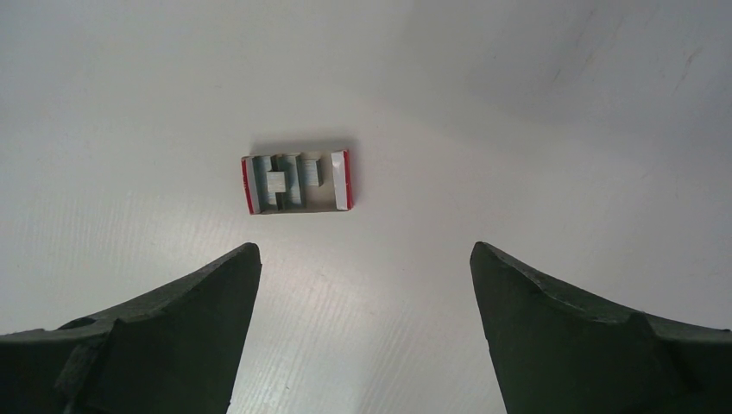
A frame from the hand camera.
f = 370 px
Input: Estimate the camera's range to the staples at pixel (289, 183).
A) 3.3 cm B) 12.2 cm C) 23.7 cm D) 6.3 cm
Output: C
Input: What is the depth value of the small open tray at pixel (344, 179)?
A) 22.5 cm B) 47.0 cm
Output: A
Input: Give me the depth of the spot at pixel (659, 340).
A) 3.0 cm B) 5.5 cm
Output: B
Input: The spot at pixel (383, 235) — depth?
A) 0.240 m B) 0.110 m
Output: A
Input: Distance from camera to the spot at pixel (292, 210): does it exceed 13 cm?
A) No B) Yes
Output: B
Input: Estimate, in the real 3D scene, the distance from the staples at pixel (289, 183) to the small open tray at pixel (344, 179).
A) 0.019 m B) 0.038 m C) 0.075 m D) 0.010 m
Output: B
